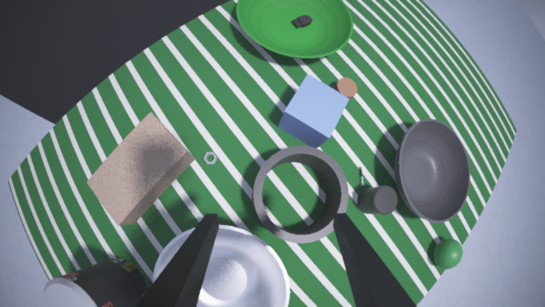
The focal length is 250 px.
Question: Can you tell me which is farther away, the bolt at (361, 176) or the bowl at (237, 271)?
A) the bowl
B) the bolt
Answer: B

Question: Estimate the extra distance from the camera to the nut at (207, 155) compared with the box at (139, 170).
A) 4.7 centimetres
B) 2.9 centimetres
Answer: A

Question: Q: distance between the cylinder at (377, 200) and the bowl at (237, 271)?
A) 25.2 centimetres
B) 11.0 centimetres
C) 7.3 centimetres
D) 16.7 centimetres
Answer: D

Question: In terms of depth, which comes first from the camera: the can at (97, 286) or the point at (404, 100)?
A) the point at (404, 100)
B) the can at (97, 286)
Answer: B

Question: depth of the block at (313, 112)
A) 47.8 centimetres
B) 23.7 centimetres
Answer: B

